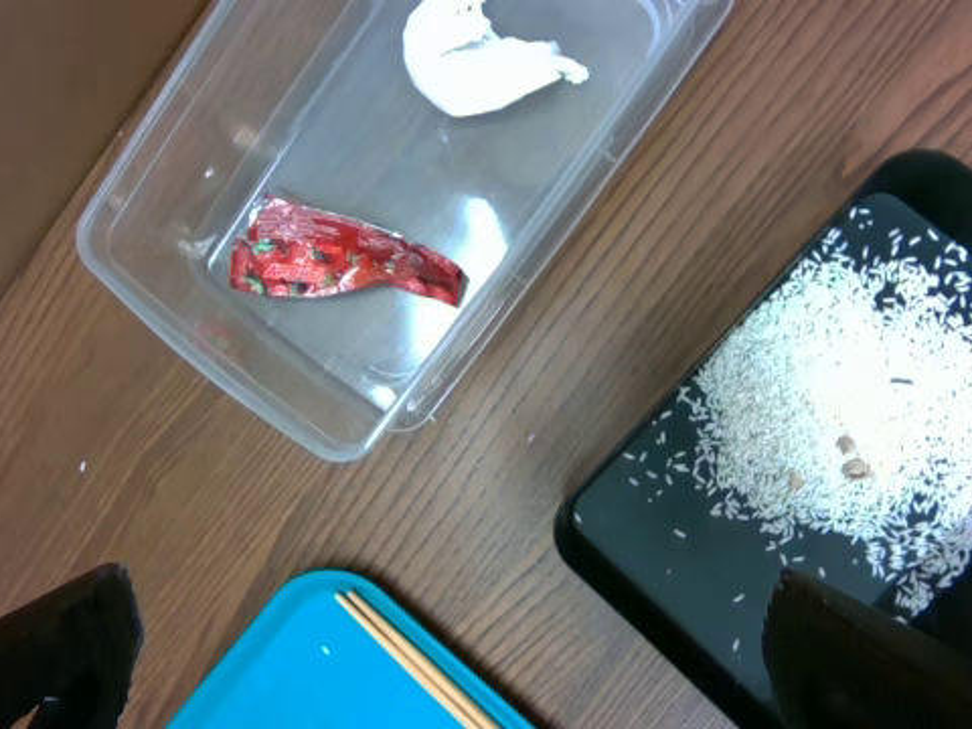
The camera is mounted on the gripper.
Please report the left/right offset of the red wrapper near (312, 254) from the gripper. In meters, please. Answer: Left: 0.079 m
Is the wooden chopstick near (438, 681) less than 0.7 m from where the fingers end? Answer: Yes
camera to the black tray near (618, 545) distance pls
In meters, please. Answer: 0.368 m
